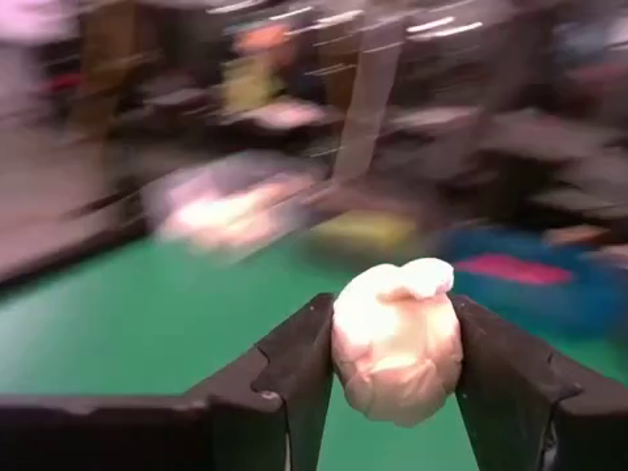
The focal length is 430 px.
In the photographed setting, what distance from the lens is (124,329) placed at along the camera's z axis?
15.23 inches

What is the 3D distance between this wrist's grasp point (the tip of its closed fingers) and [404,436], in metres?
0.228

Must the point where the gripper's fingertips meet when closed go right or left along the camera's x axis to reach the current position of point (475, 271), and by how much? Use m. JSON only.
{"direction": "right", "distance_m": 0.160}

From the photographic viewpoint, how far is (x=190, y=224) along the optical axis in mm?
575

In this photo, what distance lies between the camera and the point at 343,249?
544 millimetres

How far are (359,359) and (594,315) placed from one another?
0.440m

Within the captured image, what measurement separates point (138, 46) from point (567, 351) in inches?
102.87

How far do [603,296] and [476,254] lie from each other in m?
0.138

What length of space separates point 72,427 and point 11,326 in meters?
0.422

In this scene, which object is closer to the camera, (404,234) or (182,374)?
(182,374)

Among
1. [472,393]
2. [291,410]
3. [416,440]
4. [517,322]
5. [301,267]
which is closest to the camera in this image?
[291,410]

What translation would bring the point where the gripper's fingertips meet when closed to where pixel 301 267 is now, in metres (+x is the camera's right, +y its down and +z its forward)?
(-0.035, 0.018, 0.403)

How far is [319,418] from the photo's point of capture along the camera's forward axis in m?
0.083

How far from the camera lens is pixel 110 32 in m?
2.428

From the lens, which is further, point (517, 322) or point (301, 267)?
point (301, 267)

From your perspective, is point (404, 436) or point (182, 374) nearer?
point (404, 436)

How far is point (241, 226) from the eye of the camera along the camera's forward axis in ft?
1.839

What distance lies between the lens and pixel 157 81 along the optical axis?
95.68 inches

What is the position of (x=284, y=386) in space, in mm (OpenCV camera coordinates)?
(-4, 22, 62)

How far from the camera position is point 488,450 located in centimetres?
7.9

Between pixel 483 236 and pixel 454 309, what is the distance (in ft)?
1.409

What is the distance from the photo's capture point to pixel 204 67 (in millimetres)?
2333

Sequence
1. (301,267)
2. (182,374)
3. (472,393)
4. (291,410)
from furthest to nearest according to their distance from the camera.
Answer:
(301,267) → (182,374) → (472,393) → (291,410)

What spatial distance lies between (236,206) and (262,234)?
0.183ft

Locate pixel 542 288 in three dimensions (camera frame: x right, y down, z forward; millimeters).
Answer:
(242, 56, 427)

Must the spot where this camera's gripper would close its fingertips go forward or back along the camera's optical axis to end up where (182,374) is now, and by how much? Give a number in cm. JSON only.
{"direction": "forward", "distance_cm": 23.2}

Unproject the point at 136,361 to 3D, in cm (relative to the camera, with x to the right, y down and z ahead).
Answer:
(-14.0, 10.1, 35.1)
